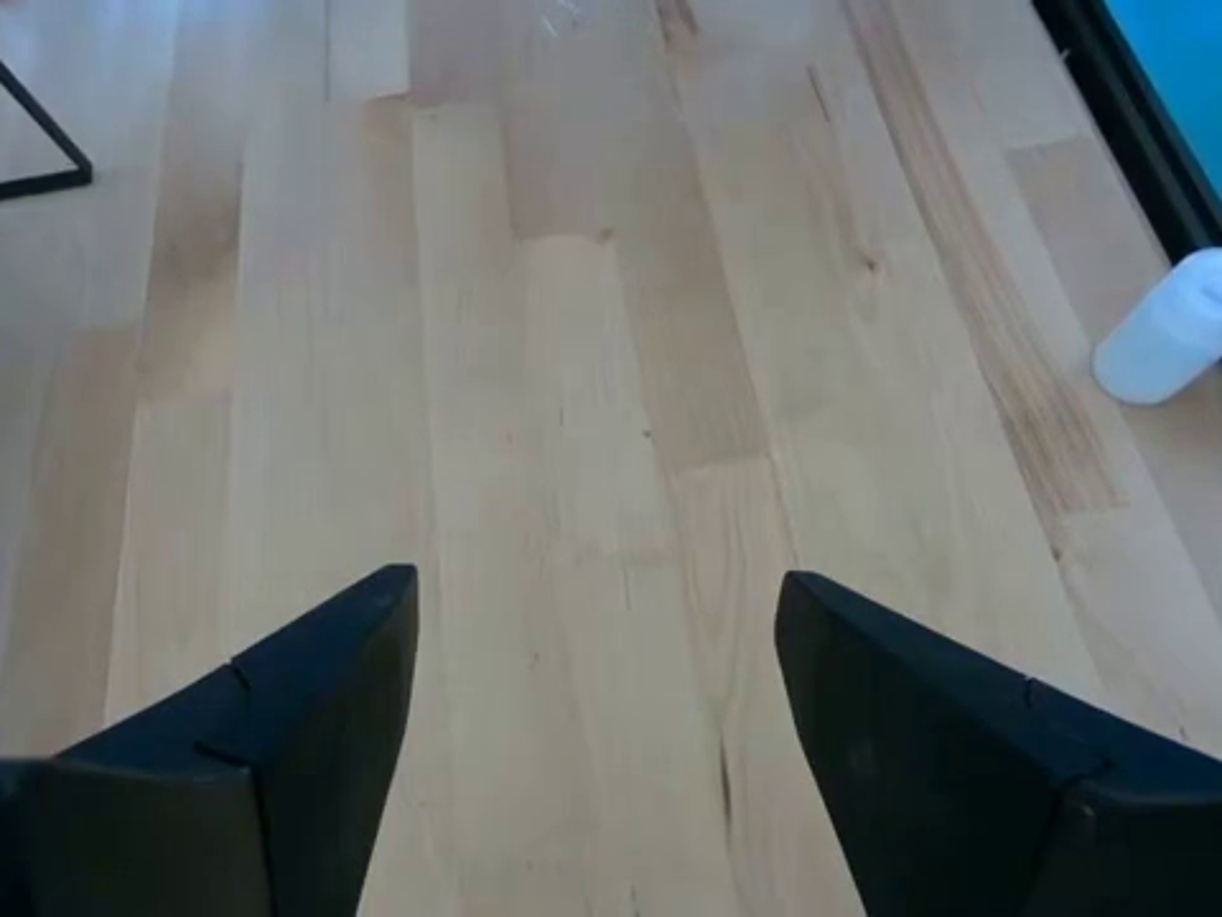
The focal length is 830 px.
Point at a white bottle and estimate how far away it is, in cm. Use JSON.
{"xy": [1213, 296], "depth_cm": 28.3}
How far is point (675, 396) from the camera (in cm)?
35.7
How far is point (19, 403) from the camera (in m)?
0.398
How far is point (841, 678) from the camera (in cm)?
8.8
